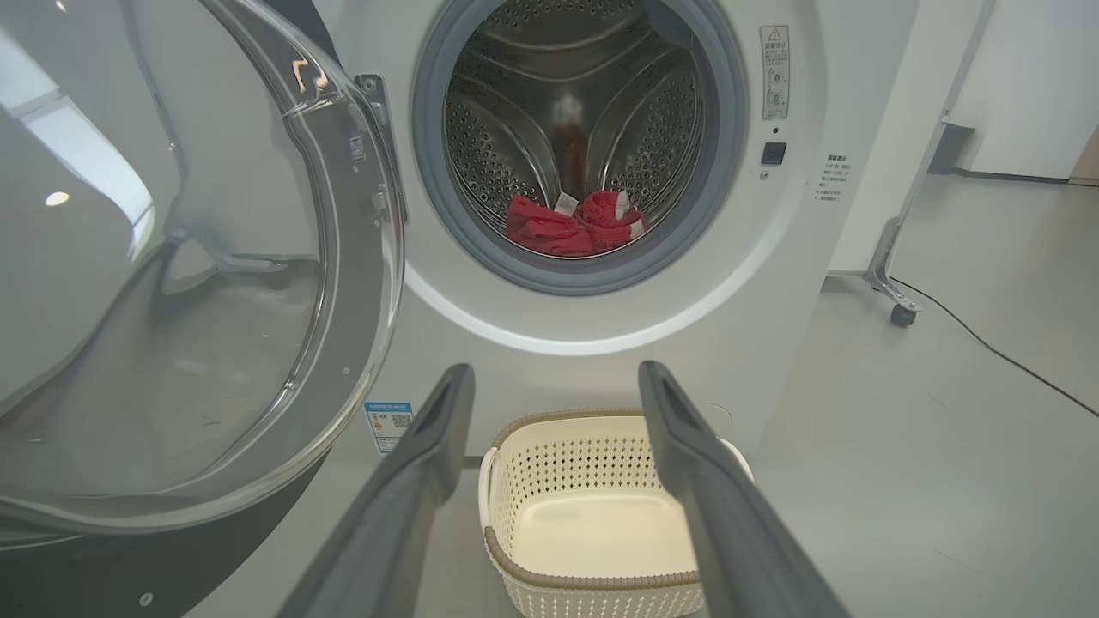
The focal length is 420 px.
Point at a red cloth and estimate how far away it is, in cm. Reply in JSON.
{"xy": [612, 230], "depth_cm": 52.9}
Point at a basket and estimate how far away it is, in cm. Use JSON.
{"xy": [581, 516], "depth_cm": 56.8}
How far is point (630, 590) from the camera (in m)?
0.358
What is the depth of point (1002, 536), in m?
0.551
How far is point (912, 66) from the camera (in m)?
0.826
